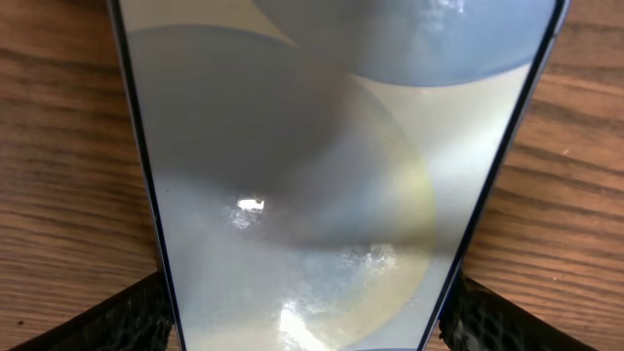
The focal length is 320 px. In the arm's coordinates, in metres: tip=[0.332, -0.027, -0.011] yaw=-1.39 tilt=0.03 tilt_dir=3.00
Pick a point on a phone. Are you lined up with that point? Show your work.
Phone: pixel (328, 110)
Going straight down, the gripper lands at: (309, 288)
Error right in the image ~ 0.004 m
Error up in the image ~ 0.056 m
Image right, in the arm's axes = (cos(yaw), sin(yaw)) = (cos(-1.39), sin(-1.39)) = (0.180, -0.984)
Image up, in the arm's axes = (-sin(yaw), cos(yaw)) = (0.984, 0.180)
Move = error right * image right + error up * image up = 0.004 * (0.180, -0.984) + 0.056 * (0.984, 0.180) = (0.056, 0.006) m
Goal = tip + move = (0.332, -0.027) + (0.056, 0.006) = (0.388, -0.021) m
Distance to move = sqrt(0.056**2 + 0.006**2) = 0.056 m
Lined up (within 0.02 m)? 0.056 >= 0.02, so no
